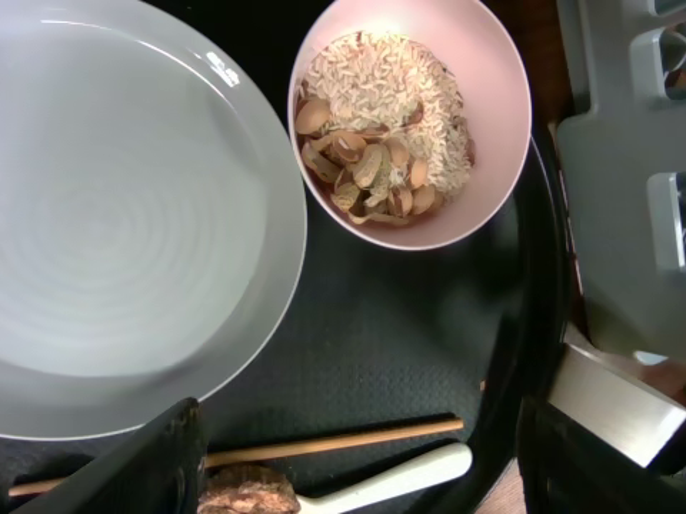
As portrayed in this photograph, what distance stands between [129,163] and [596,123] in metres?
0.248

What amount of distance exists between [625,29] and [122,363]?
0.984 feet

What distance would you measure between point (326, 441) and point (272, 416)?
0.036 m

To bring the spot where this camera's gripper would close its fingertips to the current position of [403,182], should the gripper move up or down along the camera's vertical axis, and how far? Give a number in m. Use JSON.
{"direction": "up", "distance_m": 0.071}

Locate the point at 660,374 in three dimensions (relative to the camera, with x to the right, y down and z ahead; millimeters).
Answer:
(250, 93, 350)

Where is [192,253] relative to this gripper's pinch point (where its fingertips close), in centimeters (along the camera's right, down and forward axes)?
(-7.7, -3.6, 13.7)

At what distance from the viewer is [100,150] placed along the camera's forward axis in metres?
0.215

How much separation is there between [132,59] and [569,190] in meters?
0.258

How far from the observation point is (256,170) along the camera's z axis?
0.233m

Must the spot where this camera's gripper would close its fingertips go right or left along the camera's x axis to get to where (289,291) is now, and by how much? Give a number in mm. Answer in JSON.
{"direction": "left", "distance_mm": 30}

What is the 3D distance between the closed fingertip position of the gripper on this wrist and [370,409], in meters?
0.189

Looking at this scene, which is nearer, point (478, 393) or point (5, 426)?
point (5, 426)

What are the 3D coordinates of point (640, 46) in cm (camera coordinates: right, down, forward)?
(14.9, -10.5, 22.3)

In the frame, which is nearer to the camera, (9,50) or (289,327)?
(9,50)

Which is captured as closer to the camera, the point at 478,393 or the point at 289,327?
the point at 289,327

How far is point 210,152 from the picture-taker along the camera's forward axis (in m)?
0.227

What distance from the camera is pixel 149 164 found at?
221 millimetres

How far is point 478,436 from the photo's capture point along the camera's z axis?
30.0 centimetres

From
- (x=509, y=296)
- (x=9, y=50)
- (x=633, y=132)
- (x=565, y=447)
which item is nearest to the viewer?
(x=565, y=447)

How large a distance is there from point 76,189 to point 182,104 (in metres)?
0.061

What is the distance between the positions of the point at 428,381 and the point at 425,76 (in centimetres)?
17.7

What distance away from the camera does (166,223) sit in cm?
22.7

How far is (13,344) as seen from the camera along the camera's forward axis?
215 mm

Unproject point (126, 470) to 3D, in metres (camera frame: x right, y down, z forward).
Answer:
(-0.031, 0.031, 0.067)

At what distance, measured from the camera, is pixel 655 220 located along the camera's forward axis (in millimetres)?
245

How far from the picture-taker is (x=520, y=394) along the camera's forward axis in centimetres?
29.9

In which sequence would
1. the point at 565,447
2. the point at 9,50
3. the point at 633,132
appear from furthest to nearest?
the point at 633,132 > the point at 9,50 > the point at 565,447
